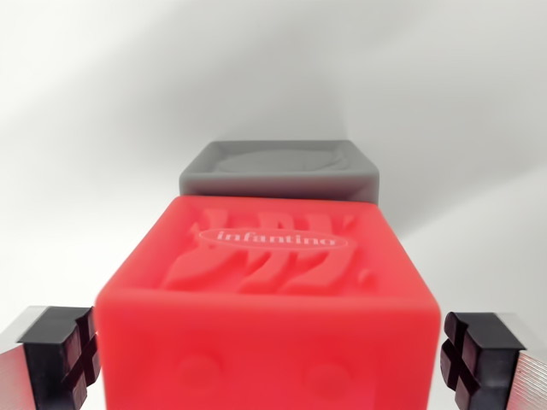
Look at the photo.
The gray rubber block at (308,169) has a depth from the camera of 12.5 cm.
